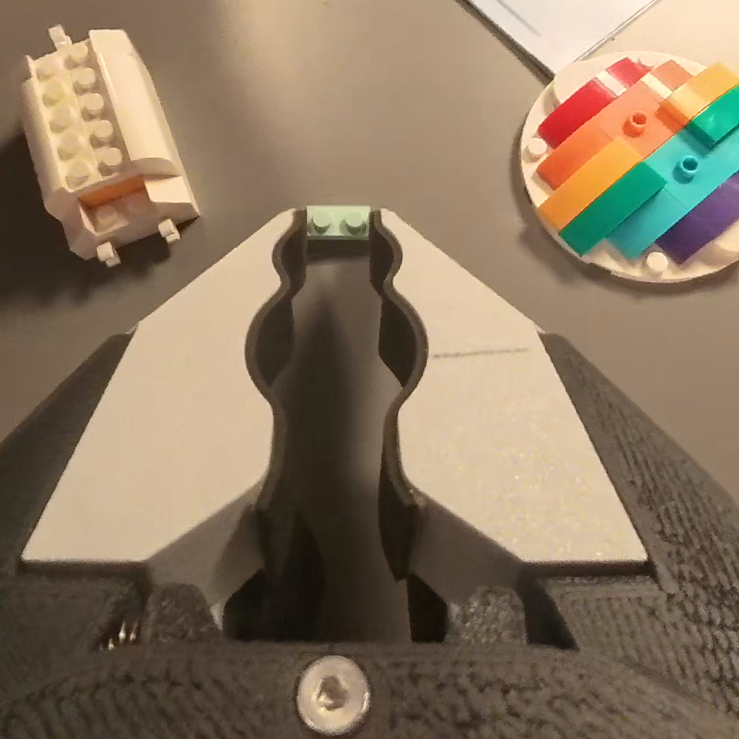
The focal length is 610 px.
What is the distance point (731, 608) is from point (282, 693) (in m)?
0.044

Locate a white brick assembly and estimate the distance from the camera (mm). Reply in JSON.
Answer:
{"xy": [104, 147], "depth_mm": 135}

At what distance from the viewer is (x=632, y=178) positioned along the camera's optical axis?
0.142 meters

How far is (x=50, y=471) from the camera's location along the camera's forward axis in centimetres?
7.5

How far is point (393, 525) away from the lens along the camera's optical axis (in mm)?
81

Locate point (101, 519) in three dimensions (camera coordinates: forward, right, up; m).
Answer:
(0.070, -0.030, -0.016)

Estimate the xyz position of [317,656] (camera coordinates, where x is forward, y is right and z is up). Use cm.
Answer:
(5.8, -0.5, -2.4)

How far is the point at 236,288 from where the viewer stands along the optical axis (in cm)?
10.4

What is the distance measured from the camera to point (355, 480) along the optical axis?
14.5cm

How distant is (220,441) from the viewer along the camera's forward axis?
0.079 metres

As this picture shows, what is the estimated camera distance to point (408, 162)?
156 millimetres

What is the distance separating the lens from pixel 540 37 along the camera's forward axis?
0.522 feet

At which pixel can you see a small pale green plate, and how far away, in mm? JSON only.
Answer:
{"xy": [338, 223], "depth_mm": 149}
